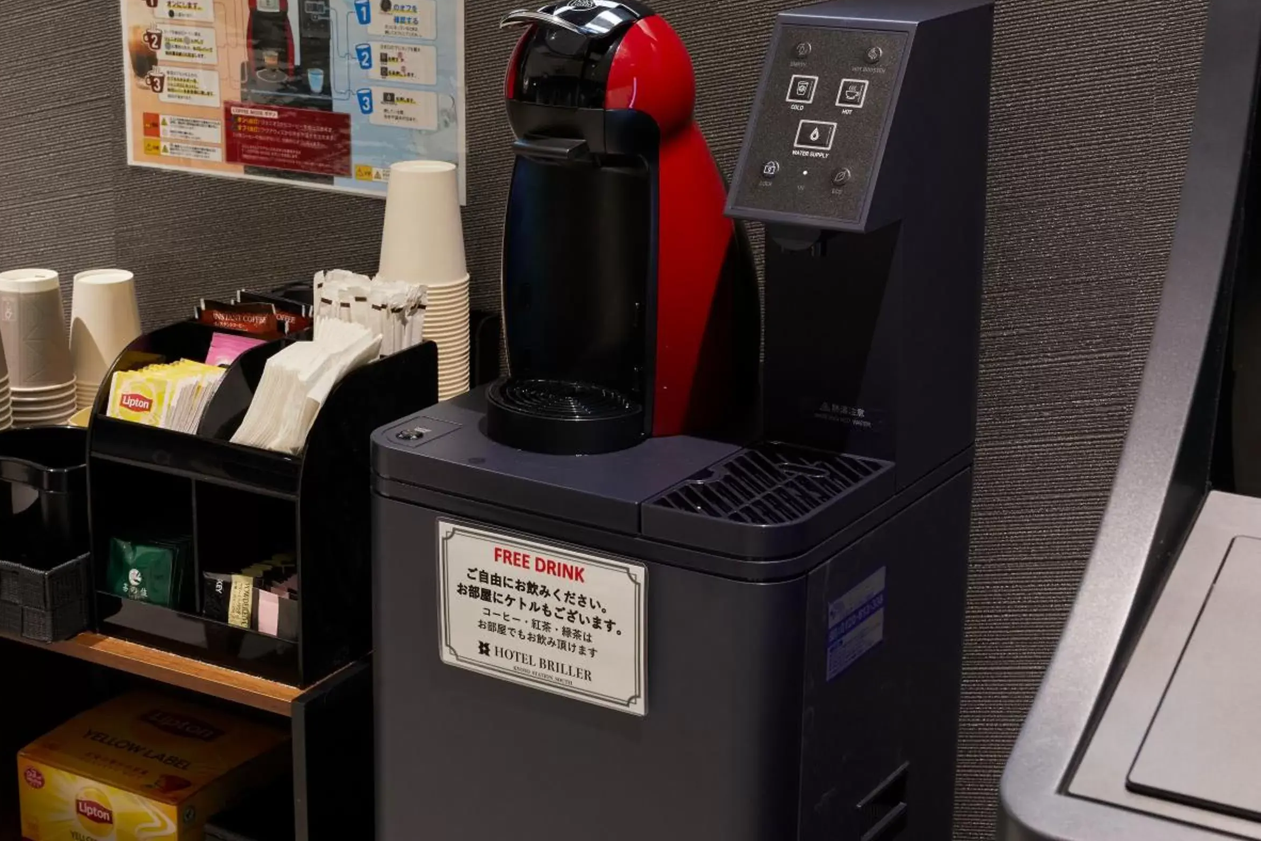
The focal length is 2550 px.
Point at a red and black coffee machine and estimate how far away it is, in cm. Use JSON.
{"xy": [615, 243], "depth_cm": 170.0}
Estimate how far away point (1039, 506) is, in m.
1.839
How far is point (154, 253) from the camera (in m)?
2.259
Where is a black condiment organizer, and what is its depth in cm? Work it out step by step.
Pixel: (252, 505)
Edge pixels: (140, 640), (424, 342)
Apparent size = √((424 - 140)² + (640 - 342)²) = 412 px
Actual size ≈ 29.8 cm
Distance from the camera = focal length · actual size / apparent size = 2550 · 29.8 / 412 = 184.4 cm
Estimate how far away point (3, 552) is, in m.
1.940
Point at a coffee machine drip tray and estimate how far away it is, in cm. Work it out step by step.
Pixel: (770, 500)
Edge pixels: (645, 520), (895, 481)
Apparent size = √((895 - 645)² + (520 - 481)²) = 253 px
Actual size ≈ 15.7 cm
Distance from the camera = focal length · actual size / apparent size = 2550 · 15.7 / 253 = 158.2 cm
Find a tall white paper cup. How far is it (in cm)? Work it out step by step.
Pixel: (423, 224)
Edge pixels: (421, 160), (423, 283)
Apparent size = √((423 - 421)² + (283 - 160)²) = 123 px
Actual size ≈ 9.5 cm
Distance from the camera = focal length · actual size / apparent size = 2550 · 9.5 / 123 = 197.0 cm
